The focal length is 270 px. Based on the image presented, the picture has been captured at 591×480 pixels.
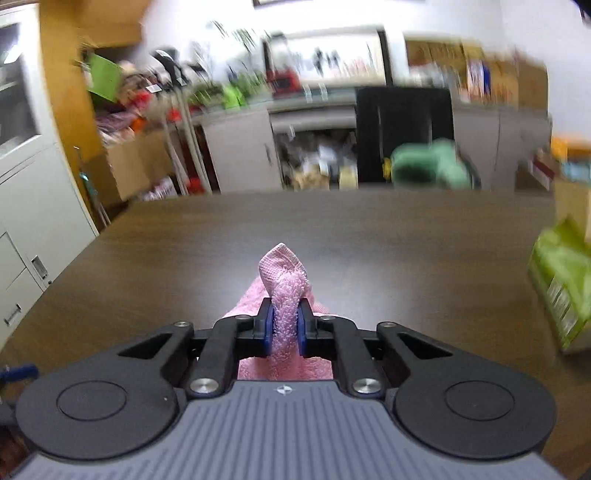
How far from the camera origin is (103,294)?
344 mm

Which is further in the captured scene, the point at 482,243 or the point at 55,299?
the point at 55,299

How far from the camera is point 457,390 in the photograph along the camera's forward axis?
0.159 ft

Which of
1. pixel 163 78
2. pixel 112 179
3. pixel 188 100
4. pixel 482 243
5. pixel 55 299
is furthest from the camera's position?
pixel 188 100

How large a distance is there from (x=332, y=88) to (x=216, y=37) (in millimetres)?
886

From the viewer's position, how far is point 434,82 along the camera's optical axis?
1.15 m

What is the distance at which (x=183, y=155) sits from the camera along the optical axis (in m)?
1.69

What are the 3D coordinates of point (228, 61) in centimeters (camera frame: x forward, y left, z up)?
(164.6, 42.3, 128.9)

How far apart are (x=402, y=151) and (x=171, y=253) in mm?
1020

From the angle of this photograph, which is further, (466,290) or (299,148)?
(299,148)

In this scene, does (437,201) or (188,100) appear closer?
(437,201)

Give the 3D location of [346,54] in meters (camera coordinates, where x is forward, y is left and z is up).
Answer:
(1.540, -0.407, 1.274)

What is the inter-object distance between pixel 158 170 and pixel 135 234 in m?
1.35

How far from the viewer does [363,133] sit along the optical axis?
1135 mm

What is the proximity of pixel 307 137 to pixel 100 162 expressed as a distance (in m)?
1.21

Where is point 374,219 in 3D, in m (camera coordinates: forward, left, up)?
(0.400, -0.131, 0.033)

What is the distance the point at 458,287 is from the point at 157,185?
5.815 ft

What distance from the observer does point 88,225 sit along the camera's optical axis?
1.11 metres

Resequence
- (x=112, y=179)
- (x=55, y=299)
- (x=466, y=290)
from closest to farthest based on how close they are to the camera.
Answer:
(x=466, y=290)
(x=55, y=299)
(x=112, y=179)

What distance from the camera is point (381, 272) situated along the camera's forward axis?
30.6 cm

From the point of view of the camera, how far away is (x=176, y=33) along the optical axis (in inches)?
64.17

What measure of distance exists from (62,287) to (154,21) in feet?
7.90

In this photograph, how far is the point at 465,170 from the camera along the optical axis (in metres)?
0.84
